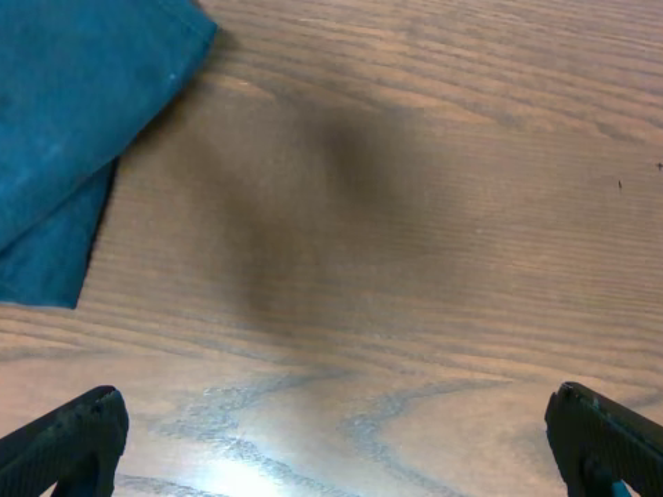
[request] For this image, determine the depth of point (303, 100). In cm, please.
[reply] 31.8
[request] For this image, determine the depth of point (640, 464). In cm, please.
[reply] 6.7
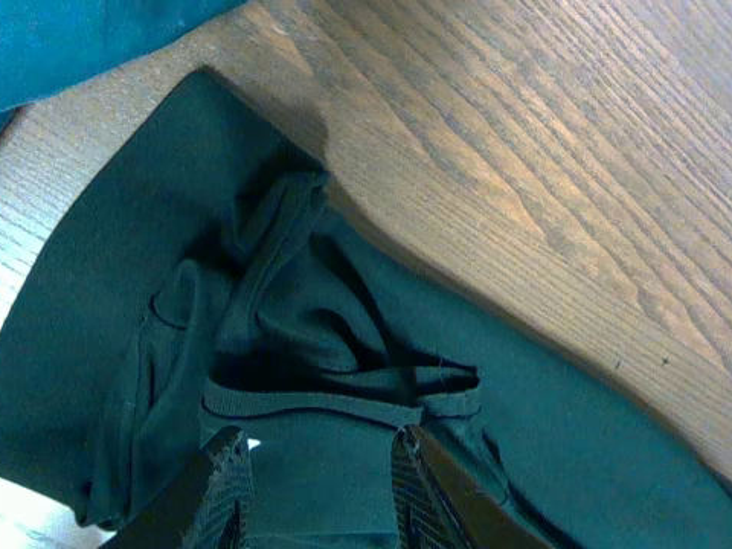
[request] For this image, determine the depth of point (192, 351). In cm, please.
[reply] 22.9
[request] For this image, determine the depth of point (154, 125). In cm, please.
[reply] 21.3
